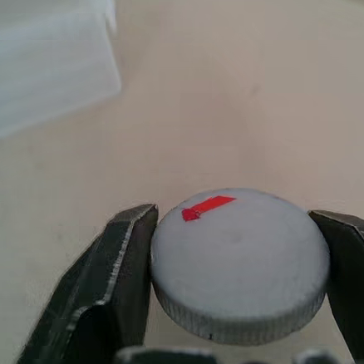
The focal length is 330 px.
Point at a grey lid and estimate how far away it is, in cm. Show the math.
Position in the image: (240, 265)
Edge pixels: (151, 267), (328, 267)
Apparent span = 328 - 151 = 177 px
True span: about 4.3 cm
Depth = focal length * true span / apparent span = 330 * 4.3 / 177 = 8.0 cm
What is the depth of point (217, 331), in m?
0.07
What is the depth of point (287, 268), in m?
0.08
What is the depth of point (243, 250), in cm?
8.1
